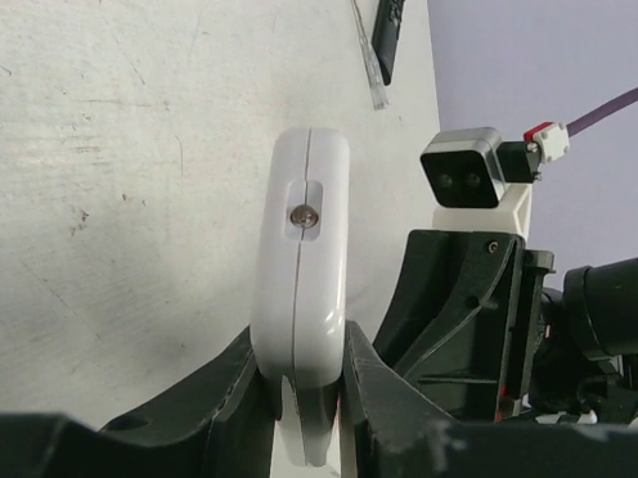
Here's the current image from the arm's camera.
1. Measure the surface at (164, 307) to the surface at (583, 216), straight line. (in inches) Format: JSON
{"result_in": 25.8}
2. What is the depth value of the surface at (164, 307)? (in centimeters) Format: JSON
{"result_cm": 24.4}
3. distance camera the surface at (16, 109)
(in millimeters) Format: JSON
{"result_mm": 188}
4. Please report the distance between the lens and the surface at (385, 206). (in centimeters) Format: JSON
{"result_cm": 52.5}
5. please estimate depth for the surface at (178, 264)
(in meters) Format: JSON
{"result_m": 0.256}
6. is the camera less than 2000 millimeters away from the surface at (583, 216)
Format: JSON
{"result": true}
